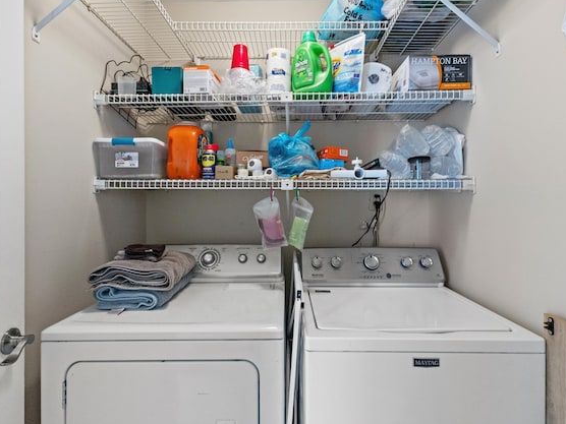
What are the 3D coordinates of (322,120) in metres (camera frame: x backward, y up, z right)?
(-1.91, 0.57, 0.25)

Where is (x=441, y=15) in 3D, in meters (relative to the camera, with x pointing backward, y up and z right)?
(-1.44, 0.93, 0.75)

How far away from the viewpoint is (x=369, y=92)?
1.48 metres

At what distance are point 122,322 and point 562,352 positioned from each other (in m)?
1.38

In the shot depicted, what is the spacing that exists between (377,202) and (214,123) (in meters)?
1.14

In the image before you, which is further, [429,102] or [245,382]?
[429,102]

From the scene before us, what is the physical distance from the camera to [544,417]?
2.97 ft

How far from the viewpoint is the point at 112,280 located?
1.21 m

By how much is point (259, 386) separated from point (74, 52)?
1555 mm

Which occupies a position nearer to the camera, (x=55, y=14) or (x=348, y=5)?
(x=55, y=14)

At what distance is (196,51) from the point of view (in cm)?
197

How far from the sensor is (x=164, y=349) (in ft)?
3.31

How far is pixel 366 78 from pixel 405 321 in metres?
1.15

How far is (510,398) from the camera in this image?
901 mm

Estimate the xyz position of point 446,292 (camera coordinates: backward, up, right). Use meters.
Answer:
(-1.50, -0.40, 0.81)

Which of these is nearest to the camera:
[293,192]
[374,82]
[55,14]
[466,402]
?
[466,402]

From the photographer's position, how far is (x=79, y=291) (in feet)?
4.53

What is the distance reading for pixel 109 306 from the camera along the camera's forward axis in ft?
3.94

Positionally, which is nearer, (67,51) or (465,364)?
(465,364)

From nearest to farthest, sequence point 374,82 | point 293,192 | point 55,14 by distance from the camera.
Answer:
point 55,14, point 374,82, point 293,192

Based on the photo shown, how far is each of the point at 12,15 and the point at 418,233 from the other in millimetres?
2044

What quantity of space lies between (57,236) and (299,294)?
1.00 meters

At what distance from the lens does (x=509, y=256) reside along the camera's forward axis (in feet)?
3.80
